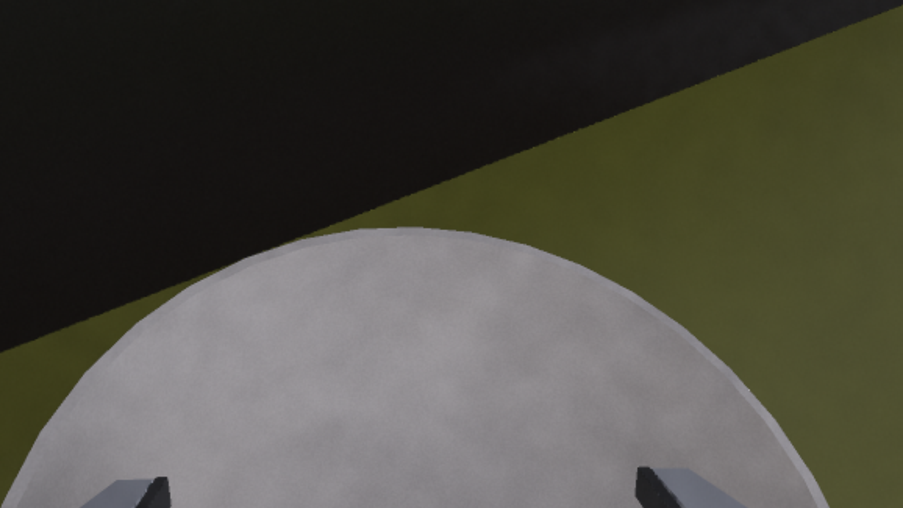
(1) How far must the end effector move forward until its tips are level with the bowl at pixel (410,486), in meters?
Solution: 0.089 m
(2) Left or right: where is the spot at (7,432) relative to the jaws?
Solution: left
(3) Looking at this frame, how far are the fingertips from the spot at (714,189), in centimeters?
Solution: 28.6 cm
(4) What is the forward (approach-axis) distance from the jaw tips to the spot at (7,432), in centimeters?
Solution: 9.6 cm
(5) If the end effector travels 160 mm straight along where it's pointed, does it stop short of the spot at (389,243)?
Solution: no
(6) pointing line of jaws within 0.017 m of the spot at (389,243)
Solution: no
